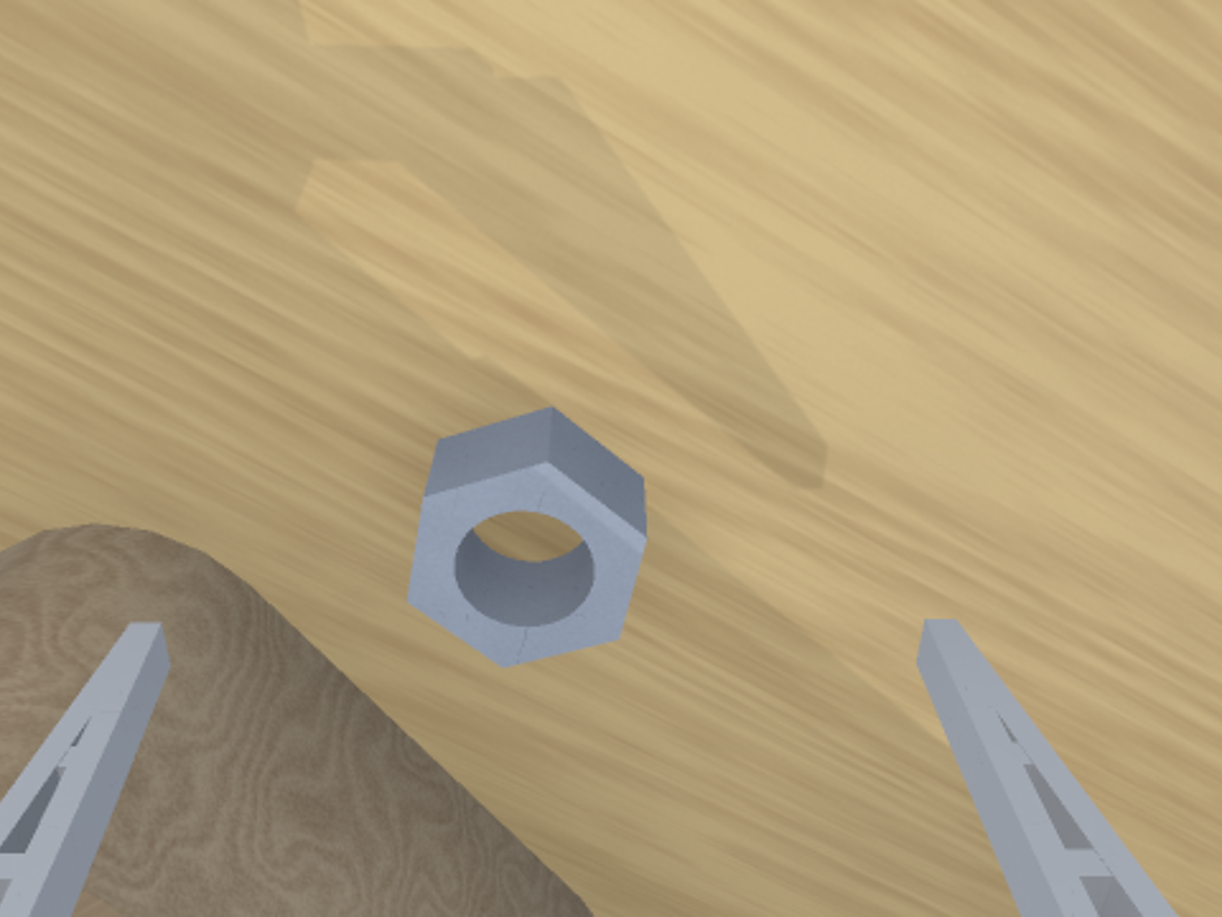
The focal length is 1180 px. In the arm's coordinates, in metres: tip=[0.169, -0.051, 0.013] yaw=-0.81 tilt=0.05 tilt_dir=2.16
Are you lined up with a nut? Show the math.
Nut: pixel (512, 589)
Where the gripper would land: (551, 527)
Offset right in the image: about -0.006 m
Offset up in the image: about -0.006 m
Image right, in the arm's axes = (cos(yaw), sin(yaw)) = (cos(-0.81), sin(-0.81)) = (0.689, -0.724)
Image up, in the arm's axes = (-sin(yaw), cos(yaw)) = (0.724, 0.689)
Move = offset right * image right + offset up * image up = -0.006 * (0.689, -0.724) + (-0.006) * (0.724, 0.689) = (-0.008, 0.000) m
Target = tip + move = (0.169, -0.051) + (-0.008, 0.000) = (0.161, -0.051) m
Distance to move = sqrt((-0.008)^2 + 0.000^2) = 0.008 m
Lined up (within 0.02 m)? 0.008 < 0.02, so yes
